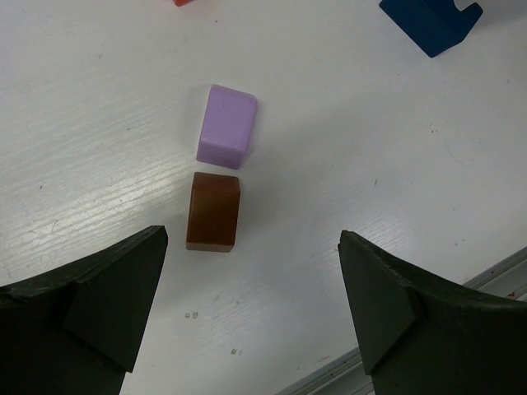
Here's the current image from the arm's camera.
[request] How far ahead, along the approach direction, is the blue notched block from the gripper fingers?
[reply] 0.16 metres or so.
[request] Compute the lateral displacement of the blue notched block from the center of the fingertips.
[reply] It's 0.12 metres to the right.
